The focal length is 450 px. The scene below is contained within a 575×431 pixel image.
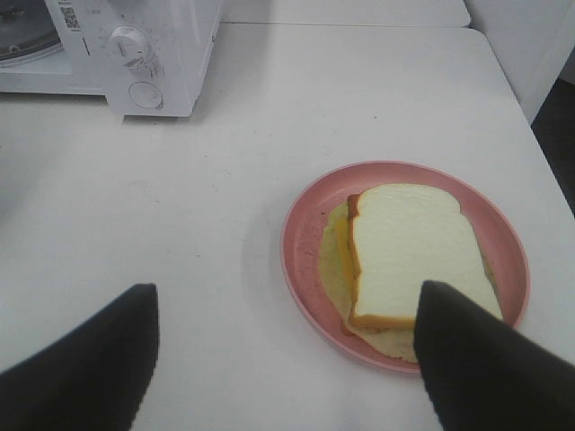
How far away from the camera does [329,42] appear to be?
653 mm

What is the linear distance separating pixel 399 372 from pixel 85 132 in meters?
0.422

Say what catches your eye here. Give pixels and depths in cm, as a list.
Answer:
- sandwich (409,260): 35.5 cm

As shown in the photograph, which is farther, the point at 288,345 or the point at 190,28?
the point at 190,28

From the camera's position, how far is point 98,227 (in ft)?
1.428

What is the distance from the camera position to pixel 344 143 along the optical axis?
516mm

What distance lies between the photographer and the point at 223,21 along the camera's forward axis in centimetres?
69.0

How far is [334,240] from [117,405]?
0.317 meters

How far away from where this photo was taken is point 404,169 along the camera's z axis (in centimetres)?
45.1

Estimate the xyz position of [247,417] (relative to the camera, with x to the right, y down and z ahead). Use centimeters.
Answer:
(-2.9, 15.8, 32.5)

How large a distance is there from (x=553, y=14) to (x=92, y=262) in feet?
1.847

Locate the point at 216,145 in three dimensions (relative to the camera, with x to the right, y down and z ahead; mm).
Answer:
(-81, -61, 511)

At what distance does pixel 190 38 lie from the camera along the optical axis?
493 mm

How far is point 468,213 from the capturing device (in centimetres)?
42.5

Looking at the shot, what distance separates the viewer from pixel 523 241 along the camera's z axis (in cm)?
42.8

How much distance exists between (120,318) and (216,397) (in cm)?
26.9

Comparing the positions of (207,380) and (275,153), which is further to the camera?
(275,153)

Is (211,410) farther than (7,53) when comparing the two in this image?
No
